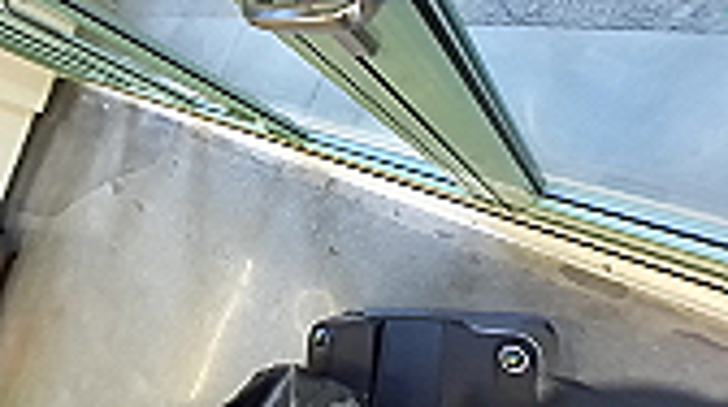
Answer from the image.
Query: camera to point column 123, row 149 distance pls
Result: About 8.4 feet.
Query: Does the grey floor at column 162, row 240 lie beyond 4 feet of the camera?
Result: Yes.
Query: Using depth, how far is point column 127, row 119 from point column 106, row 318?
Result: About 4.3 feet.
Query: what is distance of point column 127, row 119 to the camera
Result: About 8.7 feet.
